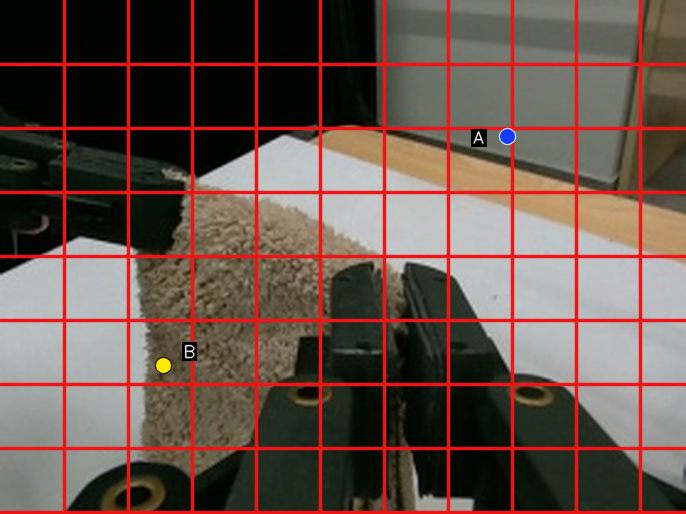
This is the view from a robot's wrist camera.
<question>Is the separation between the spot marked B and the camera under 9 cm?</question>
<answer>No</answer>
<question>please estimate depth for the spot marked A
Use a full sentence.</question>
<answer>The spot marked A is at a depth of 164.0 cm.</answer>
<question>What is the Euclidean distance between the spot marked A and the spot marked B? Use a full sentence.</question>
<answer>The spot marked A and the spot marked B sit about 161.4 cm from each other.</answer>
